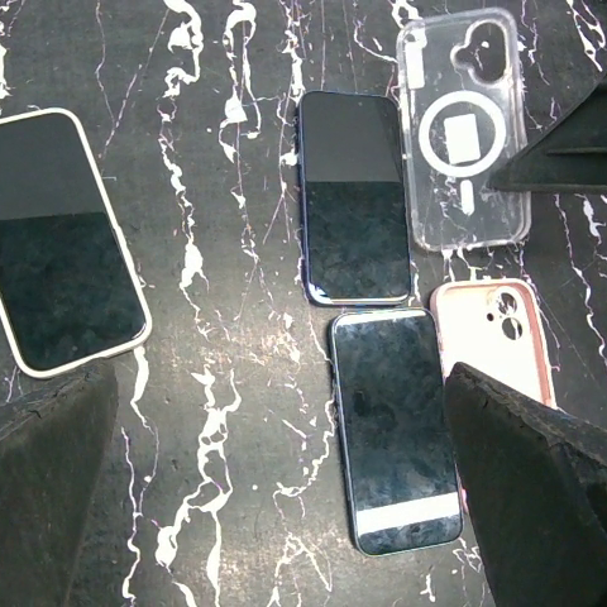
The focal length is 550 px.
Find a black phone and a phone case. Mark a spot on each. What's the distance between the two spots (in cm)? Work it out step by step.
Black phone: pixel (385, 342), depth ≈ 34.6 cm
Phone case: pixel (459, 60), depth ≈ 36.1 cm
Difference across the image ≈ 19.4 cm
Depth difference = 36.1 - 34.6 = 1.5 cm
Straight-line distance = √(difference across the image² + depth difference²) = √(19.4² + 1.5²) = 19.5 cm
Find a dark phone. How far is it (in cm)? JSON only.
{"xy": [67, 294], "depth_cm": 30.4}
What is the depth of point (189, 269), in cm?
33.4
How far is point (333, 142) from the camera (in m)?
0.37
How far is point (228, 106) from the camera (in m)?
0.36
